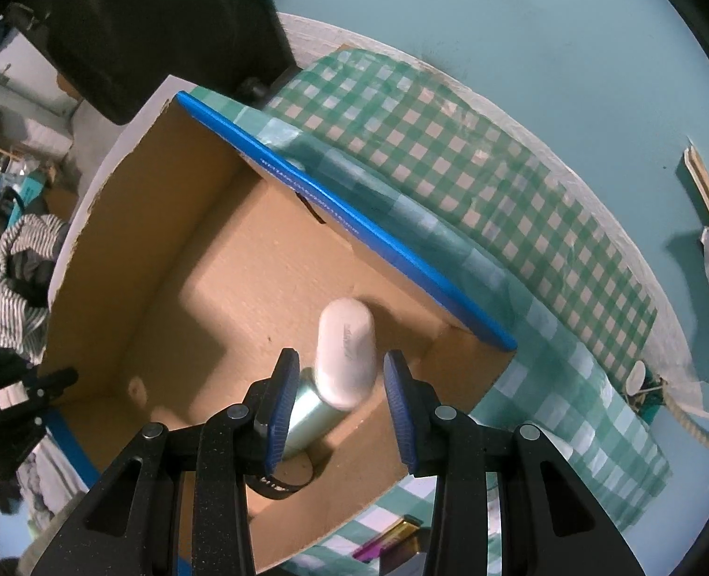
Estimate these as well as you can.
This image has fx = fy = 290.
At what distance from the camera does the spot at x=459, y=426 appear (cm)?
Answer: That's 7.1 cm.
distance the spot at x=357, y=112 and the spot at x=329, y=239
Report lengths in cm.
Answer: Looks like 50.7 cm.
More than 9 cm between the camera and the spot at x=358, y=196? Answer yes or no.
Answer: Yes.
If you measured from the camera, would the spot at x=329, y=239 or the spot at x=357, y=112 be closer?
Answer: The spot at x=329, y=239 is in front.
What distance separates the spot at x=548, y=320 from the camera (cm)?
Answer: It's roughly 20.3 cm from the lens.
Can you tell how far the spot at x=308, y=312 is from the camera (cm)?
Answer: I'd say 21.8 cm.
